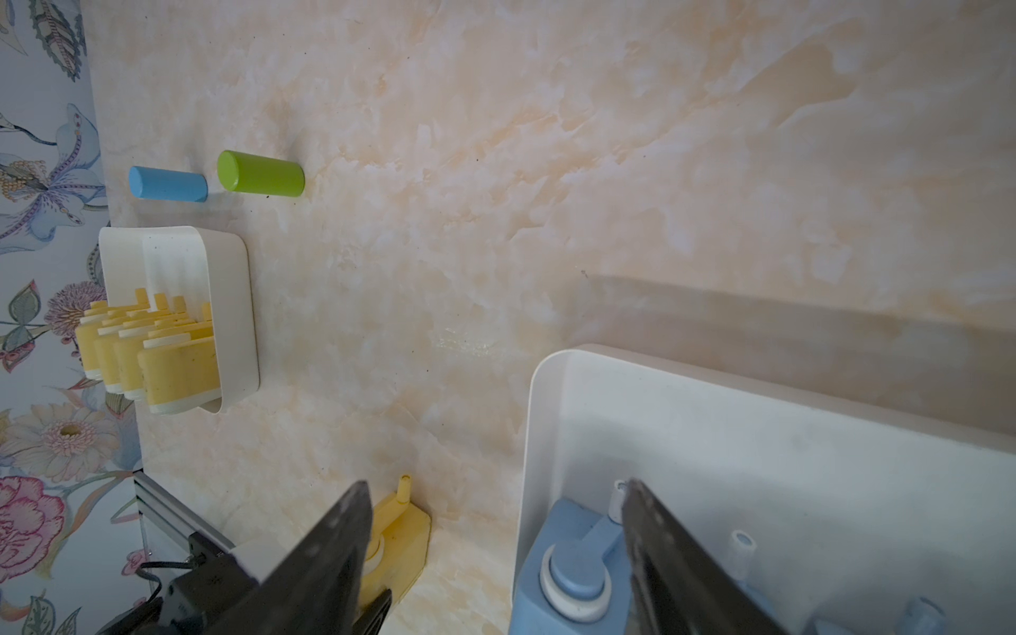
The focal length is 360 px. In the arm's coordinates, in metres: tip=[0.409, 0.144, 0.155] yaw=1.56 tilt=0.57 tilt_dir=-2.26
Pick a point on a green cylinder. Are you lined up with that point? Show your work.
Green cylinder: pixel (248, 173)
Where the gripper would land: (600, 367)
Gap right in the image ~ -0.271 m
Gap up in the image ~ 0.124 m
Image right, in the arm's axes = (cos(yaw), sin(yaw)) = (cos(1.56), sin(1.56)) = (0.011, 1.000)
Image up, in the arm's axes = (-sin(yaw), cos(yaw)) = (-1.000, 0.011)
Move = gap right * image right + gap up * image up = -0.271 * (0.011, 1.000) + 0.124 * (-1.000, 0.011) = (-0.127, -0.270) m
New position = tip + move = (0.409, 0.144) + (-0.127, -0.270) = (0.282, -0.126) m
Distance to move = sqrt((-0.127)**2 + (-0.270)**2) = 0.298 m
Lined up (within 0.02 m)? 0.298 >= 0.02, so no
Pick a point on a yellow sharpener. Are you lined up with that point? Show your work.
Yellow sharpener: pixel (400, 527)
Where the gripper would land: (600, 367)
Gap right in the image ~ -0.143 m
Gap up in the image ~ -0.133 m
Image right, in the arm's axes = (cos(yaw), sin(yaw)) = (cos(1.56), sin(1.56)) = (0.011, 1.000)
Image up, in the arm's axes = (-sin(yaw), cos(yaw)) = (-1.000, 0.011)
Move = gap right * image right + gap up * image up = -0.143 * (0.011, 1.000) + (-0.133) * (-1.000, 0.011) = (0.131, -0.144) m
New position = tip + move = (0.409, 0.144) + (0.131, -0.144) = (0.540, 0.000) m
Distance to move = sqrt(0.131**2 + (-0.144)**2) = 0.195 m
Lined up (within 0.02 m)? 0.195 >= 0.02, so no
